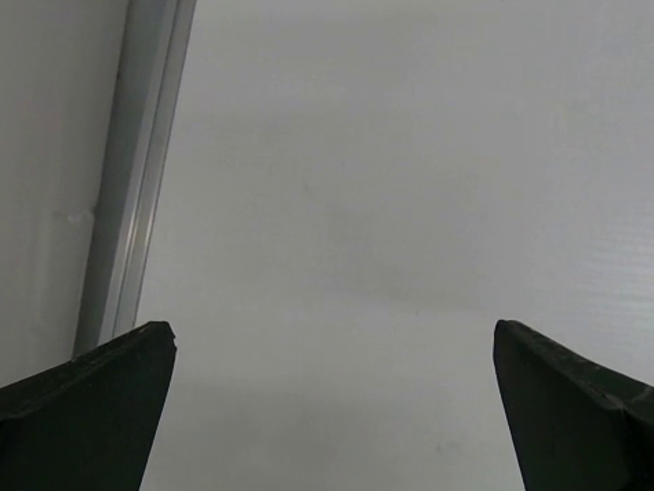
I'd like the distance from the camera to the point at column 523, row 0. Its depth is about 304 mm.
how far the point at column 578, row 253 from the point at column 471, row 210 Straight line: 59 mm.
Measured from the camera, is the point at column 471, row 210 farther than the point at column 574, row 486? Yes.
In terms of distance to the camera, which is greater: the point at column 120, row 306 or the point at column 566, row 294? The point at column 120, row 306 lies farther out.
